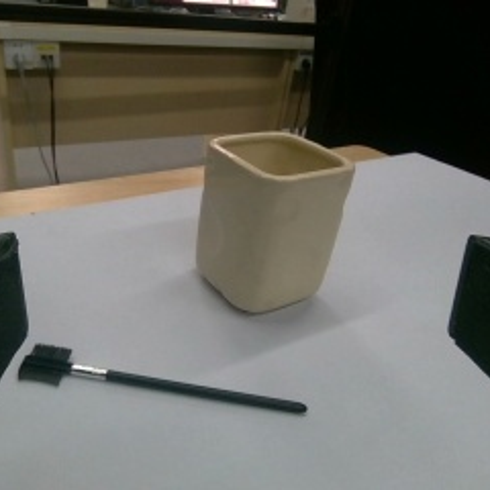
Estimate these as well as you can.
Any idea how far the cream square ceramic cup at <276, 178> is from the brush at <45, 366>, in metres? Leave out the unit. 0.174
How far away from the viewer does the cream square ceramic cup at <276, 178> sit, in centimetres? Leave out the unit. 26.0
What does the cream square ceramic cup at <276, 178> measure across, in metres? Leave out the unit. 0.097
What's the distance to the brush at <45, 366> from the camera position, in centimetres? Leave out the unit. 25.8
